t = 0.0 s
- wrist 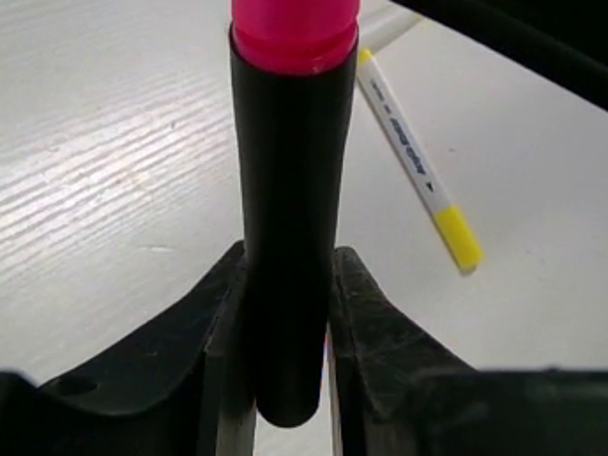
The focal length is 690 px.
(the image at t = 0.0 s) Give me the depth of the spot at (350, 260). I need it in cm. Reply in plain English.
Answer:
It's 13.1cm away.
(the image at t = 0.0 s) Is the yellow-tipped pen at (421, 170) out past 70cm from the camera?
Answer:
no
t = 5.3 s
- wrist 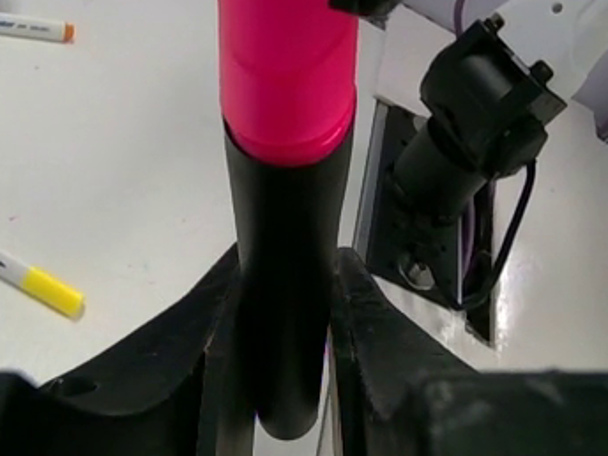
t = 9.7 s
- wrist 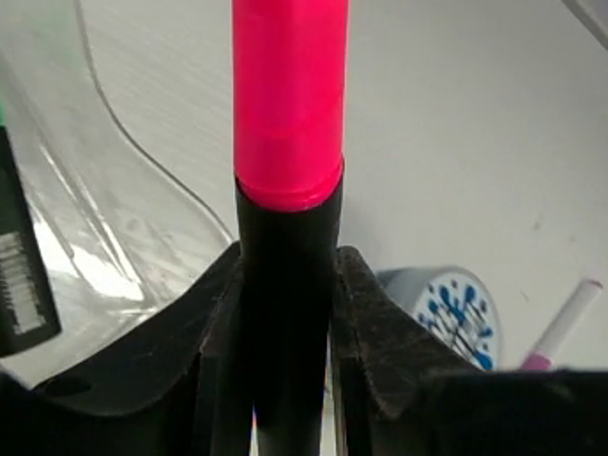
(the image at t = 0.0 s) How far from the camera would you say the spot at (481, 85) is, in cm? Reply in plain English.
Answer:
Estimated at 38.8cm.
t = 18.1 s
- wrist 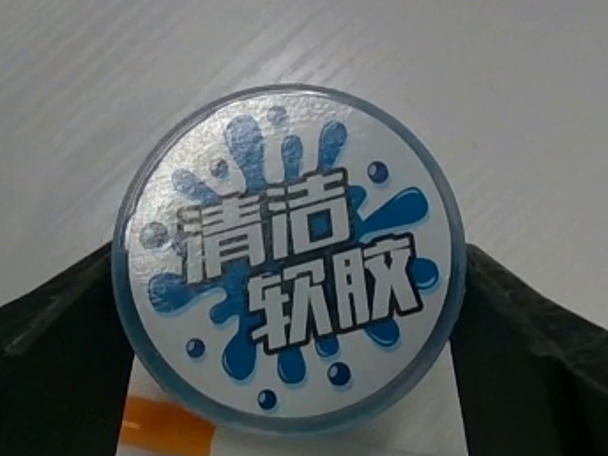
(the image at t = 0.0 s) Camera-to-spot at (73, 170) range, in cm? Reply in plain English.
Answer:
It's about 27.9cm away.
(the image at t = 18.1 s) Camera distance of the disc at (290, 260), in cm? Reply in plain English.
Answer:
Its depth is about 12.0cm.
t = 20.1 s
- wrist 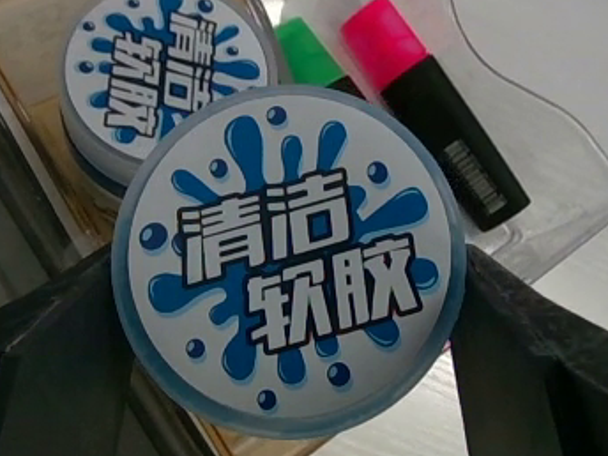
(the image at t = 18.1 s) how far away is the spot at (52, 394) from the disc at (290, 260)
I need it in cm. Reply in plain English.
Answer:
It comes to 4.3cm.
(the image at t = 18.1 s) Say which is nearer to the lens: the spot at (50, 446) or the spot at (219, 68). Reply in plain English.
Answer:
It's the spot at (50, 446).
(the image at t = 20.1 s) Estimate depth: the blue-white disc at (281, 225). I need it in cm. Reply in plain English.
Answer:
The depth is 12.3cm.
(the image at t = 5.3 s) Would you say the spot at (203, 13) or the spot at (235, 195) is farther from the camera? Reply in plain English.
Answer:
My answer is the spot at (203, 13).
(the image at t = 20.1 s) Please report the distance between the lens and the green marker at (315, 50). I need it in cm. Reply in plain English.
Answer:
Roughly 27.6cm.
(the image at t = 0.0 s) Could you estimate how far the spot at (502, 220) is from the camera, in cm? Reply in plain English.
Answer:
About 36.1cm.
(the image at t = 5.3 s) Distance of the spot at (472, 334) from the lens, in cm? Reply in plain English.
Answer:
Maybe 48.3cm.
